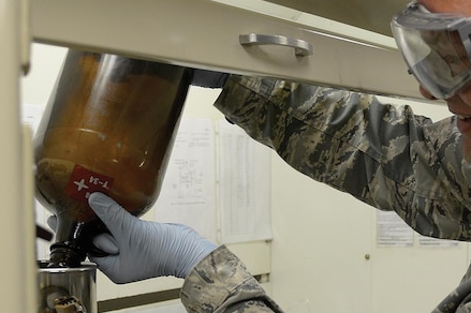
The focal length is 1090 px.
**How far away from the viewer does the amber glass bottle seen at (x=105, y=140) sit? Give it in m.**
1.122 m.

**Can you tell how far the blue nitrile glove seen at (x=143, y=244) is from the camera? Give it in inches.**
48.4 in.

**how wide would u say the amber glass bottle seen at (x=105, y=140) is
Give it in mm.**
139 mm.

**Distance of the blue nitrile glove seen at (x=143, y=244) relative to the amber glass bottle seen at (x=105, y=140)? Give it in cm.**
15.7 cm.

